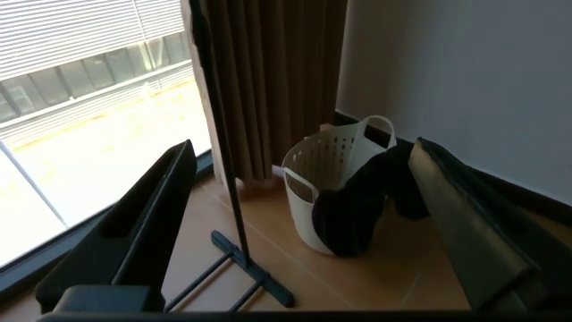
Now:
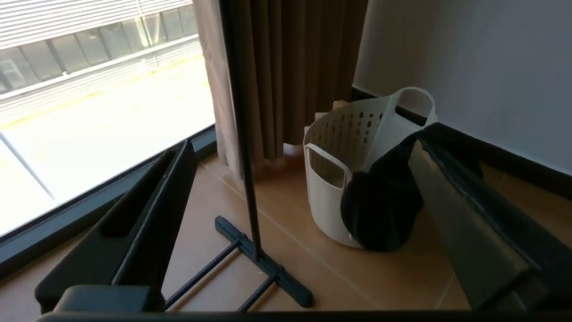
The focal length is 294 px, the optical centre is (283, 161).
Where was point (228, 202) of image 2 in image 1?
[223, 218]
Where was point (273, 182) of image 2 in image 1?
[263, 200]
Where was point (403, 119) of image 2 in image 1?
[371, 142]
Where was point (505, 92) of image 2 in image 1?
[462, 116]
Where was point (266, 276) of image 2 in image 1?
[254, 281]
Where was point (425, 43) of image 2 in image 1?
[394, 74]
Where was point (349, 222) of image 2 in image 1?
[320, 231]
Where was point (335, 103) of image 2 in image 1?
[322, 126]
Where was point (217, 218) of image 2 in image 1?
[213, 232]
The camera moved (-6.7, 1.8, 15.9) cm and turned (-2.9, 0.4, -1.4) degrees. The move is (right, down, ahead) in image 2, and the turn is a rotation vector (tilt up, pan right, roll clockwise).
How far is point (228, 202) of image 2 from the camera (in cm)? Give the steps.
Same point in image 1: (223, 218)
Lens distortion: small
Without the rotation = (223, 218) rotated by (2.9, -0.4, 1.4) degrees = (220, 201)
Disparity in x = 220 - 228 = -8 px, too small to triangulate
Depth ≈ 111.7 cm
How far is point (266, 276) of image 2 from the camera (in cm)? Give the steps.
Same point in image 1: (254, 281)
Lens distortion: small
Without the rotation = (254, 281) rotated by (2.9, -0.4, 1.4) degrees = (250, 263)
Disparity in x = 250 - 266 = -16 px
Pixels from centre = 250 - 283 = -33 px
Depth = (focal length × move right - pixels from centre × move ahead) / disparity = (294 × (-6.7) - (-33) × 15.9) / (-16) = (-1969.8 - (-524.7)) / (-16) = -1445.1 / (-16) = 90.3 cm
